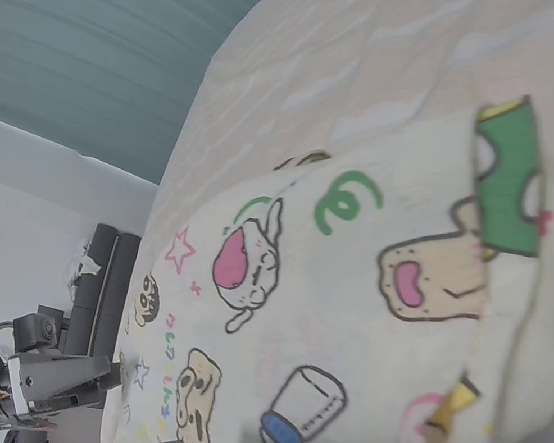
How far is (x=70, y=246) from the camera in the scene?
1.820 m

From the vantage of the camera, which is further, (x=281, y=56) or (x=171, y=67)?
(x=171, y=67)

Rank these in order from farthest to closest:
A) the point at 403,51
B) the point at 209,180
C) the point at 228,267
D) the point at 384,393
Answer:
the point at 209,180
the point at 403,51
the point at 228,267
the point at 384,393

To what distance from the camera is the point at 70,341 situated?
1504mm

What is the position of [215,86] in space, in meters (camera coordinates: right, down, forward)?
(-0.146, -0.320, 0.685)

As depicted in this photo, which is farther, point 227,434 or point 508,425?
point 227,434

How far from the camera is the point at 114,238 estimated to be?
196.2 centimetres

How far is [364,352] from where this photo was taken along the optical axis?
0.074 meters

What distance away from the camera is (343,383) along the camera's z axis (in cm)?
7.5

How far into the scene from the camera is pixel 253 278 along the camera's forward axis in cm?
11.1

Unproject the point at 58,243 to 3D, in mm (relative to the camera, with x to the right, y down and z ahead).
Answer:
(-1490, 68, 1769)

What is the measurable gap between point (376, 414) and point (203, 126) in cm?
58.5

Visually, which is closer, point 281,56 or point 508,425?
point 508,425

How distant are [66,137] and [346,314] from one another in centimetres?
241.9

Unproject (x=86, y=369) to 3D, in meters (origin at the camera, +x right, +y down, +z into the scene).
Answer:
(-0.153, 0.104, 0.187)

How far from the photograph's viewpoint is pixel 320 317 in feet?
0.291

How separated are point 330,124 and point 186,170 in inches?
15.22

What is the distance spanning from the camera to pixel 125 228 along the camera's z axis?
2.040m

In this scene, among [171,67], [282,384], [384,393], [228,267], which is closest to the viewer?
[384,393]

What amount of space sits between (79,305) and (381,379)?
207.6cm

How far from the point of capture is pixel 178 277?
0.148 metres

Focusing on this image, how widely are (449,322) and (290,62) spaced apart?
32.4 centimetres
